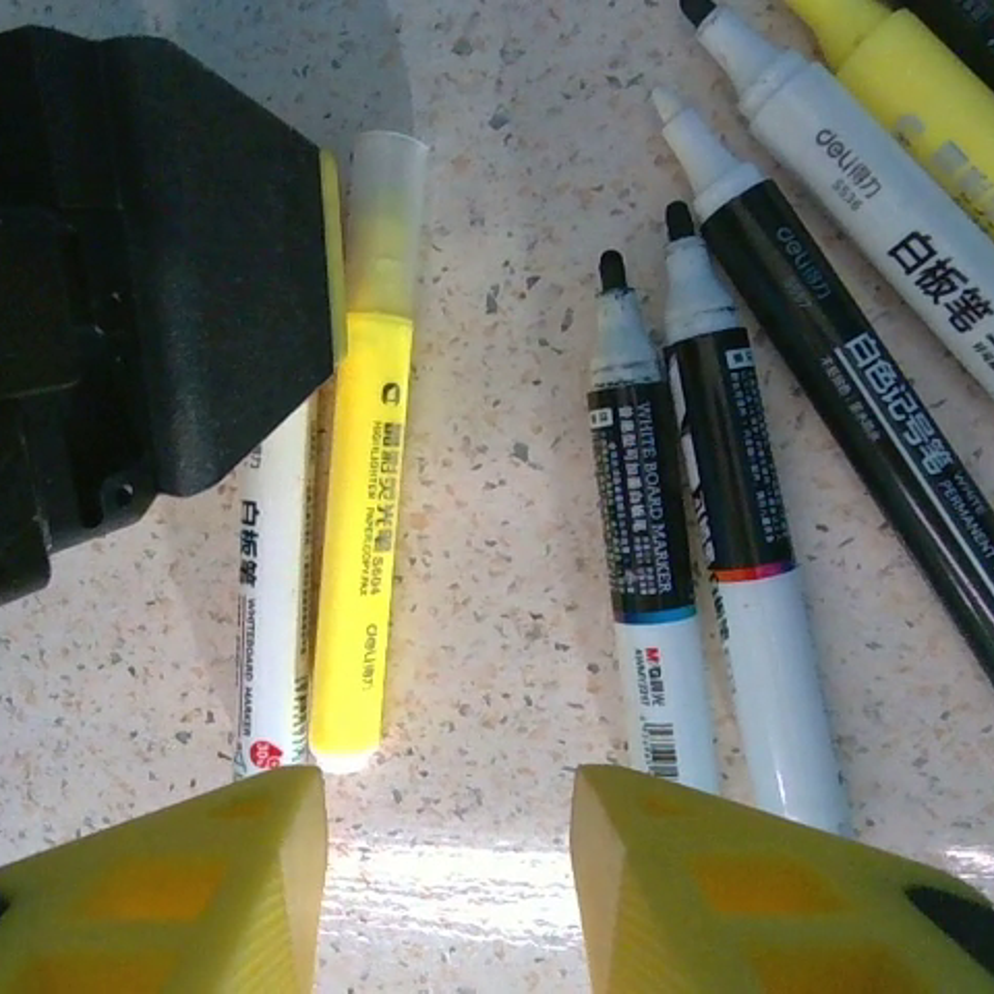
Which side of the white pen at column 632, row 423, right or left, should a spoon go if it must sit between the white pen at column 632, row 423 and the yellow highlighter at column 384, row 191 in the picture?
Answer: Left
Suppose this photo were printed on window glass so it reads correctly from indoors. Seen from indoors, is the yellow highlighter at column 384, row 191 to the left or right of the white pen at column 632, row 423?
Answer: Left
